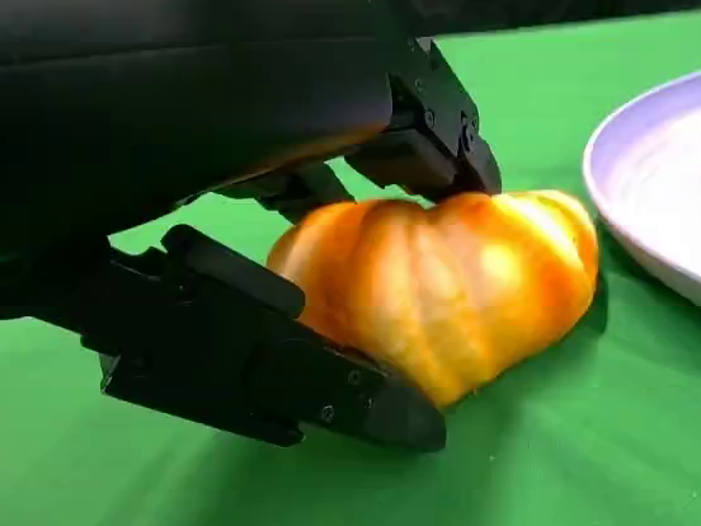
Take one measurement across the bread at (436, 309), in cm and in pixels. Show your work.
Physical size ≈ 5.2 cm
Endpoints: (429, 207), (444, 406)
Apparent size = √((444 − 429)² + (406 − 207)²) = 200 px
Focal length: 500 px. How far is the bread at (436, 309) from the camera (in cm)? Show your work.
Depth = focal length × physical size ÷ apparent size = 500 × 5.2 ÷ 200 = 13.0 cm
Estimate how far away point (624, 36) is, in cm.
41.4
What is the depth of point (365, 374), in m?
0.106
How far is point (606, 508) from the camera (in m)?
0.107
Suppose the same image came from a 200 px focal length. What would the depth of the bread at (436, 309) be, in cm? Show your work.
Depth = focal length × physical size ÷ apparent size = 200 × 5.2 ÷ 200 = 5.2 cm
